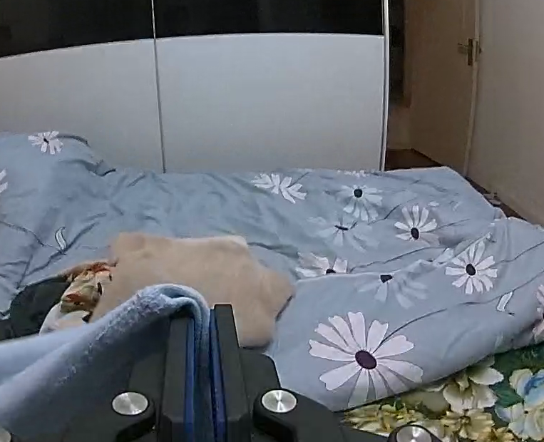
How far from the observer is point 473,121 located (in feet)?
9.696

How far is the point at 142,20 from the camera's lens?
1628 mm

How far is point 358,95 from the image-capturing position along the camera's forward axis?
1919 mm

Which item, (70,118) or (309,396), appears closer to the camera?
(309,396)

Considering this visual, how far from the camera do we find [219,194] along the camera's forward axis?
57.78 inches

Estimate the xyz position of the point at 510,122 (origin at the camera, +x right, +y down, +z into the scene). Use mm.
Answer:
(1627, -617, 2561)

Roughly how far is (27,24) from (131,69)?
52.5 centimetres

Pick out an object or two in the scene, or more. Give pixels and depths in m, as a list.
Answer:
- bed (517, 435): 0.611 m
- floral quilt (375, 228): 1.240 m

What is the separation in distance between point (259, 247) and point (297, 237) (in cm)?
11.2

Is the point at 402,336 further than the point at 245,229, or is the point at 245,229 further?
the point at 245,229

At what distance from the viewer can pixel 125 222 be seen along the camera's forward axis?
124.6 cm

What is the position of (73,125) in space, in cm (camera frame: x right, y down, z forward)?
(-87.0, -42.5, 174.9)

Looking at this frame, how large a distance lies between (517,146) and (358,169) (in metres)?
1.332

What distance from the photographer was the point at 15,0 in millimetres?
1473

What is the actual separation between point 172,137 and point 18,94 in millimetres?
739

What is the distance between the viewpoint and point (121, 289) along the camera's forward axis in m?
0.685

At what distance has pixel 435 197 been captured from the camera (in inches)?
52.34

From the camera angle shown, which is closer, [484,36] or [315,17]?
[315,17]
